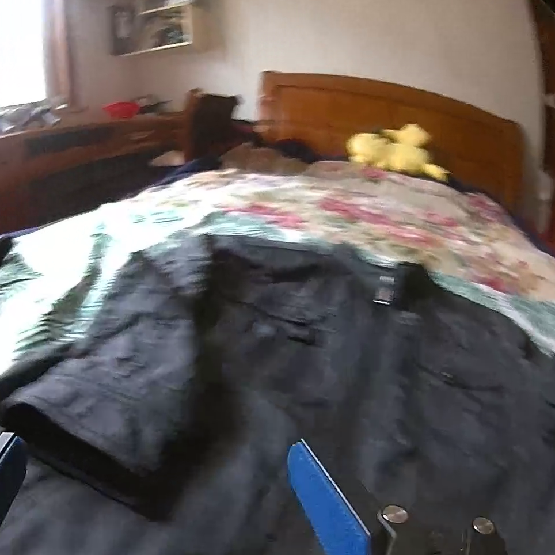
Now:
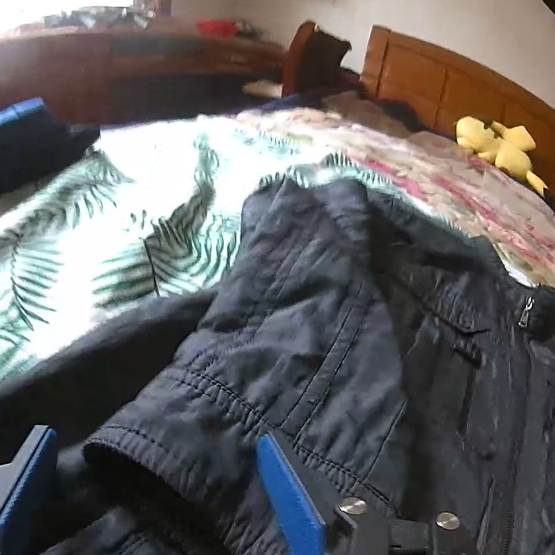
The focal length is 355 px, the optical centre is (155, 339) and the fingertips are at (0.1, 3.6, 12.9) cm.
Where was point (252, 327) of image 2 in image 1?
[93, 352]
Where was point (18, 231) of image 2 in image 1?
out of view
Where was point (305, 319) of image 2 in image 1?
[125, 338]
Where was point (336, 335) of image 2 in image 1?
[145, 345]
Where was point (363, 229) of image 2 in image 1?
[202, 271]
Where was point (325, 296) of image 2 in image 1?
[140, 322]
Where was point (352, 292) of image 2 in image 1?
[159, 315]
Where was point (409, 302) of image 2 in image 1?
[243, 313]
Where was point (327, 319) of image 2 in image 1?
[139, 334]
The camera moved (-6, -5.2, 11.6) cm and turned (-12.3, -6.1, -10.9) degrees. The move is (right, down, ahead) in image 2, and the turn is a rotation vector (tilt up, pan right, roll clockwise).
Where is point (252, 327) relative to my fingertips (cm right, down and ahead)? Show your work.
In image 1: (93, 352)
Lens distortion: small
Corrected for the turn = (93, 352) rotated by (12.3, 6.1, 10.9) degrees = (136, 267)
Shift in x = 136 − 252 = -116 px
Pixels from centre = 136 − 155 = -19 px
Depth = (focal length × move right − pixels from centre × move ahead) / shift = (355 × (-6) − (-19) × 11.6) / (-116) = (-2130 − (-220.4)) / (-116) = -1909.6 / (-116) = 16.5 cm
Right of the camera = (x − centre x) × depth / focal length = (252 − 155) × 16.5 / 355 = 4.5 cm
Down from the camera = (y − centre y) × depth / focal length = (327 − 339) × 16.5 / 355 = -0.6 cm
From the fingertips = (right, down, depth) − fingertips = (4.5, -0.6, 16.5) − (0.1, 3.6, 12.9) = (4.4, -4.2, 3.6) cm
Between the fingers? no
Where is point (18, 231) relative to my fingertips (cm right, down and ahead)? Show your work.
In image 1: out of view, so can't triangulate
Depth ≈ 25.6 cm
Right of the camera ≈ -10.9 cm
Down from the camera ≈ -8.6 cm
From the fingertips = (right, down, depth) − fingertips = (-10.9, -8.6, 25.6) − (0.1, 3.6, 12.9) = (-11.0, -12.2, 12.7) cm
Between the fingers? no
